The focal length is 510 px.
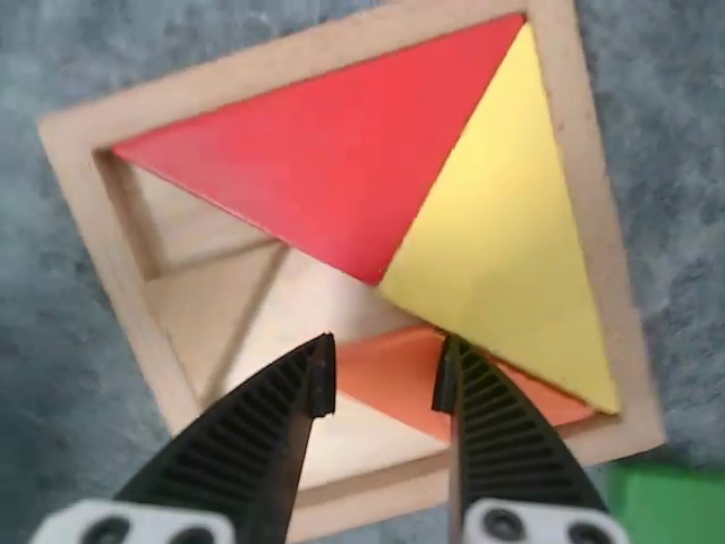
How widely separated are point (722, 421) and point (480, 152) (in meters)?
0.092

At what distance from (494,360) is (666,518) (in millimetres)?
61

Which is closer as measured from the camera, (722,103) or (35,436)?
(722,103)

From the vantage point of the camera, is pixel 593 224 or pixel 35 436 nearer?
pixel 593 224

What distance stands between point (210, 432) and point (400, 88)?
0.079m

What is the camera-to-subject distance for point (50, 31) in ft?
0.388

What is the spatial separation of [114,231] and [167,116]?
1.20 inches

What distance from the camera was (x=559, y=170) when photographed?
0.366 ft

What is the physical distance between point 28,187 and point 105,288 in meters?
0.031

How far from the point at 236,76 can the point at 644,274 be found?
104mm

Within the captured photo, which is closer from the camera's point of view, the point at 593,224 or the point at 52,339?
the point at 593,224

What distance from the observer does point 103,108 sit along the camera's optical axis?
0.388 ft

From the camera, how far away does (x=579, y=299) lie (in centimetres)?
11.7

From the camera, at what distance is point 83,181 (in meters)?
0.122

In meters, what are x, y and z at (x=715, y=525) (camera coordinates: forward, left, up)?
(0.129, -0.091, -0.066)

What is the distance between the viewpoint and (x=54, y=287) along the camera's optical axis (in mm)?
132

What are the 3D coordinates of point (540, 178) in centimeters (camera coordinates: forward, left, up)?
(11.2, -4.0, 1.9)

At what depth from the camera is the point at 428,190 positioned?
115 millimetres

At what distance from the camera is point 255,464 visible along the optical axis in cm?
8.5

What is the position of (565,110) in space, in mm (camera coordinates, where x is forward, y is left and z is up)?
(109, -44, 33)

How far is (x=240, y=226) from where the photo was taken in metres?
0.126
